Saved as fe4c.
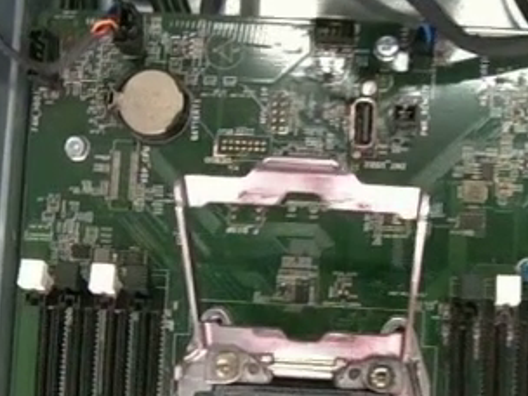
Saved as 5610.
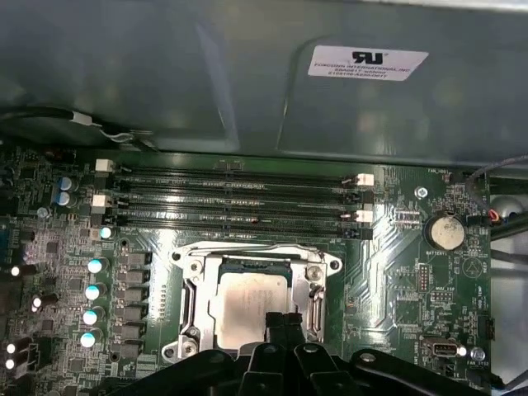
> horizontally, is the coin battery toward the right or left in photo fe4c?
Left.
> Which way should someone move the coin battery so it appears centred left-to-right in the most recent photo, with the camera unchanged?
Left.
